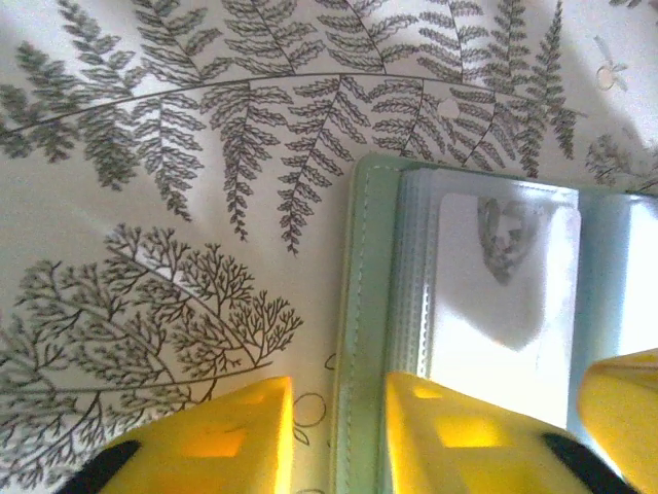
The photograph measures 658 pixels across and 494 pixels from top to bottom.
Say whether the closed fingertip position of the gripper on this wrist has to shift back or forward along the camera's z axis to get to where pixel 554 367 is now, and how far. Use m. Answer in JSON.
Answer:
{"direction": "forward", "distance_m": 0.018}

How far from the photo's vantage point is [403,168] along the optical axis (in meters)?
0.105

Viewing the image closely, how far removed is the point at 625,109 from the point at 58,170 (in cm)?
17.3

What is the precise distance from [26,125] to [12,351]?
4.3cm

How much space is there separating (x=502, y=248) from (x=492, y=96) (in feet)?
0.156

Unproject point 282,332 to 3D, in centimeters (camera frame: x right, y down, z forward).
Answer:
(-1.2, 2.0, 9.6)

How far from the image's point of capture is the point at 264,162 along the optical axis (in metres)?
0.093

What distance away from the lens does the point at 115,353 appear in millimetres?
83

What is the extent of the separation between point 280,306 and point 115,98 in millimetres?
57

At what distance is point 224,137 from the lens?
8.9 cm

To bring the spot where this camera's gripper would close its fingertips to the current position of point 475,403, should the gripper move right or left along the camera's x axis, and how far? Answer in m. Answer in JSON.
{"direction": "right", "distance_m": 0.025}

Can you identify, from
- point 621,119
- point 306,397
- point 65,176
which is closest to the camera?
point 65,176

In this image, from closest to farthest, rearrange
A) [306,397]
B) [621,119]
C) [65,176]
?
[65,176] < [306,397] < [621,119]

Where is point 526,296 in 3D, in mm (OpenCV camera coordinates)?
(52, 13, 106)

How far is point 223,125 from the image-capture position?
0.089 m

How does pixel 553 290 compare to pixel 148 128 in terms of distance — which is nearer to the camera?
pixel 148 128

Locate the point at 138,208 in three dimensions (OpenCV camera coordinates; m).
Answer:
(-0.041, -0.008, 0.083)

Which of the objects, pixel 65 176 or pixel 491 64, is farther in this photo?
pixel 491 64

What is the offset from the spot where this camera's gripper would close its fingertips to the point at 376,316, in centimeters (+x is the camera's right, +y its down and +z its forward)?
(0.9, -1.7, 0.7)

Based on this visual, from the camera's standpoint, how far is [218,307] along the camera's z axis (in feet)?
0.297

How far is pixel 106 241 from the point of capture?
8.1cm

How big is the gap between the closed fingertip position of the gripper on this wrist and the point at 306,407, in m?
0.011

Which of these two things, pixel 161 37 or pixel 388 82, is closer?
pixel 161 37

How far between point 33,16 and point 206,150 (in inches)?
1.52

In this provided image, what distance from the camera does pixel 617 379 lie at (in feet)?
0.309

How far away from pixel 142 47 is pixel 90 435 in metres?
0.081

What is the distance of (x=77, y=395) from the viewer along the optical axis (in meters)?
0.081
